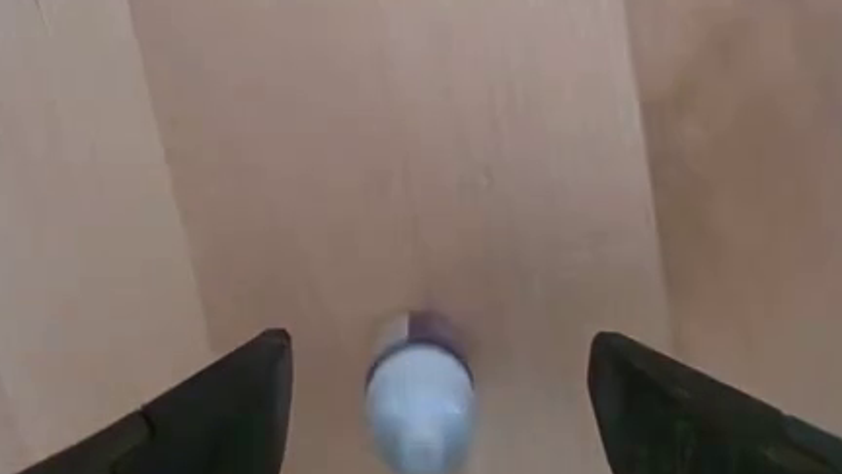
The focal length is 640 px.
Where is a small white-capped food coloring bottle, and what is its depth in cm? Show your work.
Location: (418, 400)
Opposite edges: (365, 395), (474, 395)
Span in the image = 474 - 365 = 109 px
Physical span: about 1.6 cm
Depth = focal length * physical span / span in the image = 640 * 1.6 / 109 = 9.4 cm
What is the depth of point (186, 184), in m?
0.13
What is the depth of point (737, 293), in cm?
12.2
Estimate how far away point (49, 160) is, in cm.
12.7
